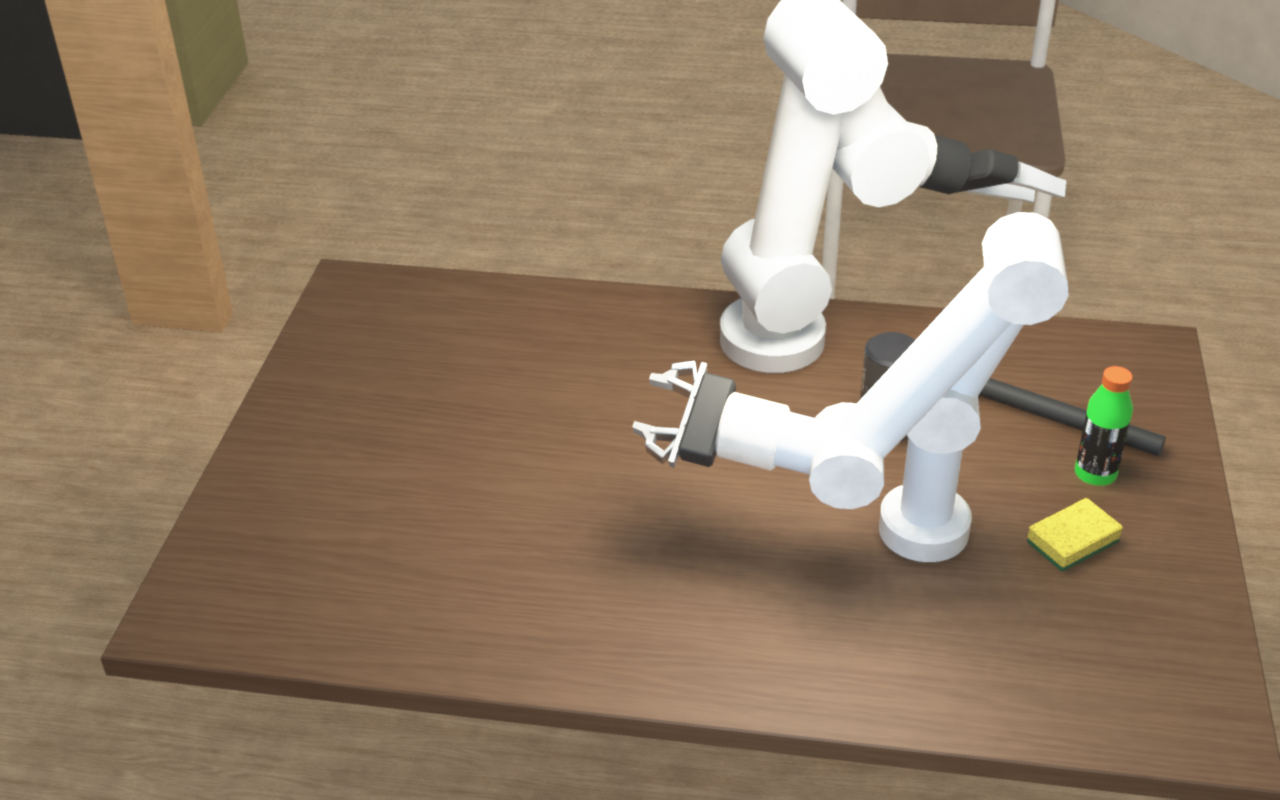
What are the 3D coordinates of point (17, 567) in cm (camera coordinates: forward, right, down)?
(273.0, -107.8, 29.0)

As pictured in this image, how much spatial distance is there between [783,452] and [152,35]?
1.732 meters

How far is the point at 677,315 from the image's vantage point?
2.071m

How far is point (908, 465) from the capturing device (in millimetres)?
1674

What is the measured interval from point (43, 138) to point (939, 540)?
9.637 feet

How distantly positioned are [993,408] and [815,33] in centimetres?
51.2

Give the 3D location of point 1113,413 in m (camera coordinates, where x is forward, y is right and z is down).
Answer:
(1.740, 0.523, 0.015)

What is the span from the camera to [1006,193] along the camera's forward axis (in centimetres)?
203.1

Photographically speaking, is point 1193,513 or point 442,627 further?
point 1193,513

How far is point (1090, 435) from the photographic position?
69.72 inches

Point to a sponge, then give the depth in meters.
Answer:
(1074, 534), 1.708 meters

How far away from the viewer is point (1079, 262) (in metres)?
3.404

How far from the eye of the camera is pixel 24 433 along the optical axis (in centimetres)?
300.9

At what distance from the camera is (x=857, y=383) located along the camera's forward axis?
76.97 inches

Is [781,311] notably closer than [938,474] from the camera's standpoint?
No

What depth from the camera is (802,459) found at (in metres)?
1.615

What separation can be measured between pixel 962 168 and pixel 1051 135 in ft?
3.564

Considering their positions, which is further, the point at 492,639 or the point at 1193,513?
the point at 1193,513
